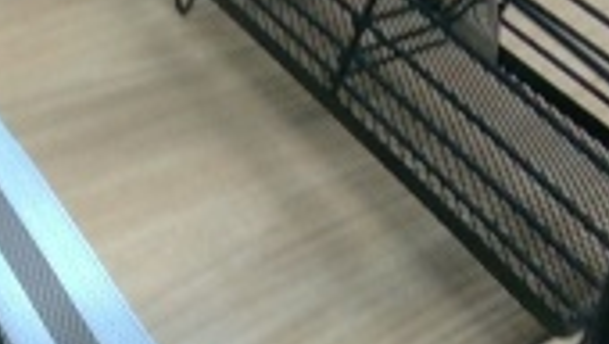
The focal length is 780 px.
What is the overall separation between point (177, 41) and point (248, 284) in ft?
0.388

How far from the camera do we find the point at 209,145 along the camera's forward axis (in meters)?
0.283

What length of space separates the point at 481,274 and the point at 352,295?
4.7cm

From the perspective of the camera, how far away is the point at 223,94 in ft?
0.996

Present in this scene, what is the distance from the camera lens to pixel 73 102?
0.920 feet

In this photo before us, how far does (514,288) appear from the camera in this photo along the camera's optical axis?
23.2 cm

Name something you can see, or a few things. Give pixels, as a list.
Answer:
- rack (521, 62)

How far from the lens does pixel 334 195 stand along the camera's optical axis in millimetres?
282

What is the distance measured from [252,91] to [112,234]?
9.1 cm

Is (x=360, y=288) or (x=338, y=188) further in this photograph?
(x=338, y=188)

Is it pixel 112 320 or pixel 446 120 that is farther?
pixel 446 120

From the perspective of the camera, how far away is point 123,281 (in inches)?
9.21

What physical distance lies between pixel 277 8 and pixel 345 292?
142mm

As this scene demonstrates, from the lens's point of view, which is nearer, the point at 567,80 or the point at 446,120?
the point at 446,120

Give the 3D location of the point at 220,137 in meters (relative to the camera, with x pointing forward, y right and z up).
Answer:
(0.287, -0.031, 0.012)

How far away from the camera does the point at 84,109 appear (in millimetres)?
279

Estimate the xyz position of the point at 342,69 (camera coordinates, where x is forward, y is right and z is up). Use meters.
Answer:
(0.263, 0.011, 0.032)

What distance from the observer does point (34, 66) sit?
0.288 m
